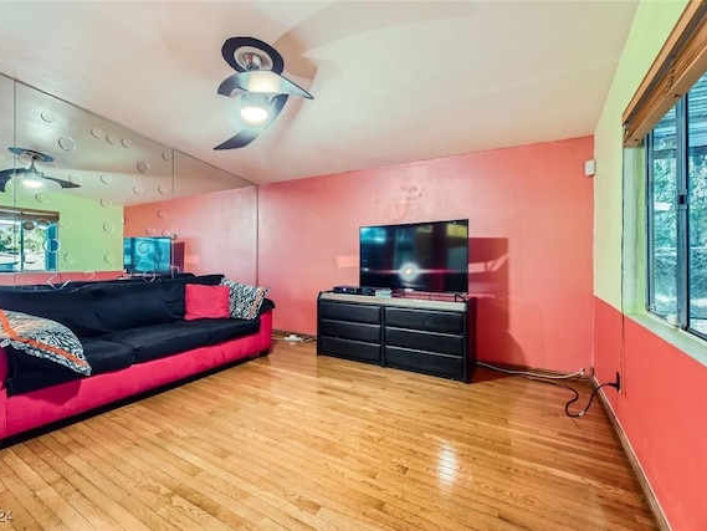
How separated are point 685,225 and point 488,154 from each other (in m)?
2.11

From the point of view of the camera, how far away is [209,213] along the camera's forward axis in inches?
180

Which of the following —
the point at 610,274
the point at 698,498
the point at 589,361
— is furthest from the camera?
the point at 589,361

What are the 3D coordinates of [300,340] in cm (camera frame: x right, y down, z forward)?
(-72, 99, 413)

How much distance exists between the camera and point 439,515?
4.43 feet

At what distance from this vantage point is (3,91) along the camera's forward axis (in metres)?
2.11

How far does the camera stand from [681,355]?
3.92 feet

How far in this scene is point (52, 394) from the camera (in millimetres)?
1844

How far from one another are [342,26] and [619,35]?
1.46m

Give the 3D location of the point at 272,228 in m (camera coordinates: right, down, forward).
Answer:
(-1.20, -0.55, 4.54)

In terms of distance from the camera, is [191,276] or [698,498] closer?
[698,498]

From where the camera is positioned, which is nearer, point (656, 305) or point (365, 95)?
point (656, 305)

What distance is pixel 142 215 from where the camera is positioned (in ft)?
11.2

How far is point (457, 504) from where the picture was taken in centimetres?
142

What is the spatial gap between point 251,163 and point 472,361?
329 cm

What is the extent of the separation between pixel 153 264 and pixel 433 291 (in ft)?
10.3

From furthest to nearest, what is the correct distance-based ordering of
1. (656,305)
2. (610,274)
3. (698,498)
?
(610,274), (656,305), (698,498)

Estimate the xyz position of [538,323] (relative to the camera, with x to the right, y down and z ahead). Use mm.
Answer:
(1759, 557, 3069)

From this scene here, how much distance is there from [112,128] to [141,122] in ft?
1.24

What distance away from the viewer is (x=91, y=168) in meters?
2.99

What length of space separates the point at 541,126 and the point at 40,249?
4.35 metres

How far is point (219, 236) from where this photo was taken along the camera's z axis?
4.64m

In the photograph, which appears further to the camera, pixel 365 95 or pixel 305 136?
pixel 305 136
